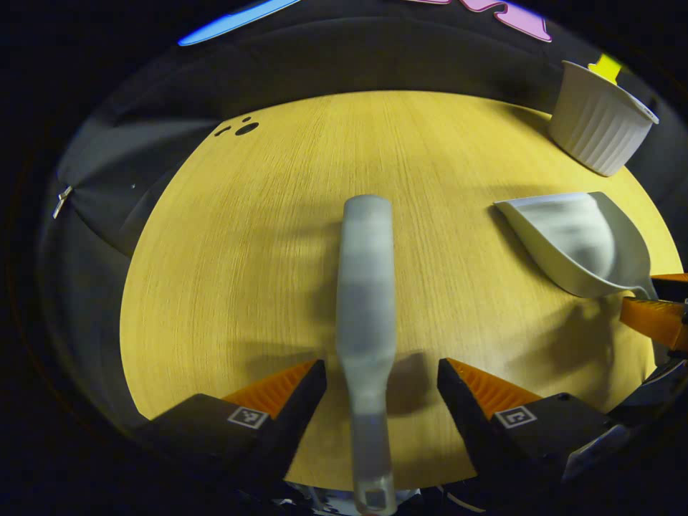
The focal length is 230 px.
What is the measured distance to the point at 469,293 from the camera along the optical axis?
0.17m

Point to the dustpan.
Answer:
[577,240]

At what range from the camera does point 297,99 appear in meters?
0.43

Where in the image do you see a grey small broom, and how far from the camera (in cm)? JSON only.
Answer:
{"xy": [366, 287], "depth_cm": 13.9}

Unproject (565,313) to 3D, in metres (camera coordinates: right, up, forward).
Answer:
(0.217, -0.063, 0.140)

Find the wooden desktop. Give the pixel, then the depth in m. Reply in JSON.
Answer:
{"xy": [241, 272], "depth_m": 0.221}

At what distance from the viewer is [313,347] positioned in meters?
0.17

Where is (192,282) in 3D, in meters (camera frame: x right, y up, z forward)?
(-0.181, -0.030, 0.228)

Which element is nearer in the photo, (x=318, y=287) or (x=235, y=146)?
(x=318, y=287)

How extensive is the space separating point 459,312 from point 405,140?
27.0 centimetres

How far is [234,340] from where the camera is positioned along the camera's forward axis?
0.618 ft

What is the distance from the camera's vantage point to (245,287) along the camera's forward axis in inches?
8.37

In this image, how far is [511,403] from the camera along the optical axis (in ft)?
0.21

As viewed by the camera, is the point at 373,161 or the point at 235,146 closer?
the point at 373,161

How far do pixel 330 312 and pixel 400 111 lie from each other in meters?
0.40

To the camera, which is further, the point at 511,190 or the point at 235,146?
the point at 235,146

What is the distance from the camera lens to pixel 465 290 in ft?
0.58

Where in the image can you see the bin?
[599,129]

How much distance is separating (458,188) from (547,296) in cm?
16.8

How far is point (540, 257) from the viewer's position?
165 mm

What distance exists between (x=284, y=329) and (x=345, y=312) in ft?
0.26
